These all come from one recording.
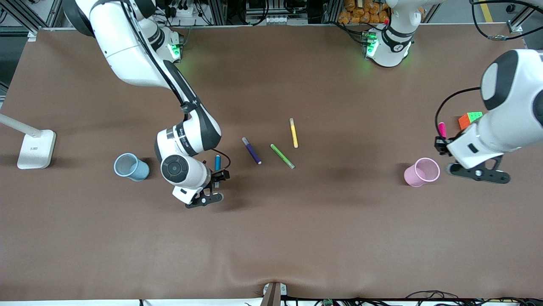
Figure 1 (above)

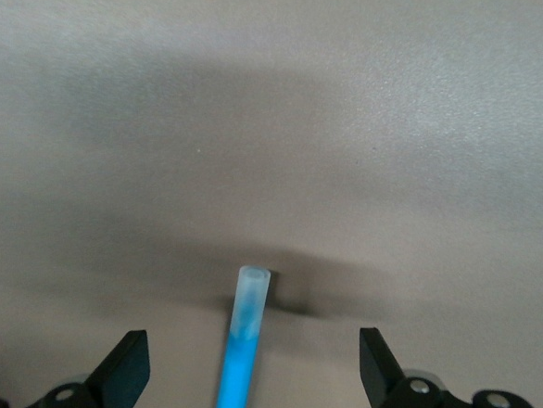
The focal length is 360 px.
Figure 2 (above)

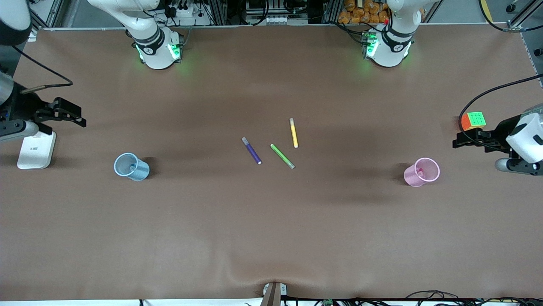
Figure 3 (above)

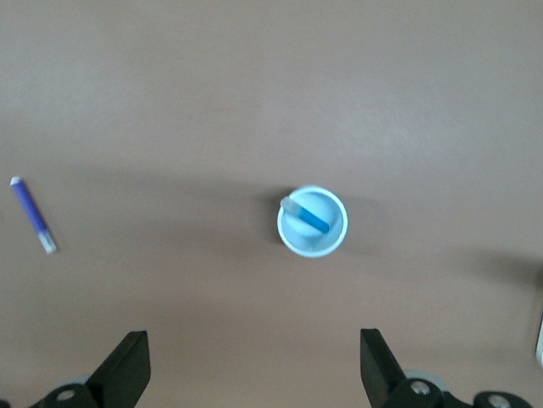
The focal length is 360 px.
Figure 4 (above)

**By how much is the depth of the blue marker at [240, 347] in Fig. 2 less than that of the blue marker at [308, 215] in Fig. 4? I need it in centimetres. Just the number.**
30.7

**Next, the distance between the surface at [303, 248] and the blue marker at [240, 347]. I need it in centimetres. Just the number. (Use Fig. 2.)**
6.0

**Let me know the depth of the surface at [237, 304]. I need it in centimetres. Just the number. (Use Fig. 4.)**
59.0

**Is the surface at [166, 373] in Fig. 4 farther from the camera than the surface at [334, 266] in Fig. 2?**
Yes.

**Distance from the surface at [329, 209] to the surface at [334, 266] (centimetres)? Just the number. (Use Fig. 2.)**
2.9

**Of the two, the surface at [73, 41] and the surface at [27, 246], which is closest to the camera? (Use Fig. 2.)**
surface at [73, 41]

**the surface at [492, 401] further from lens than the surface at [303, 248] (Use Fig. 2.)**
No.

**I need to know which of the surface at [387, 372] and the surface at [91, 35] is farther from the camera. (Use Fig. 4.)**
surface at [91, 35]

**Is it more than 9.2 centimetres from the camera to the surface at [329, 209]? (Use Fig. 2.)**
Yes.

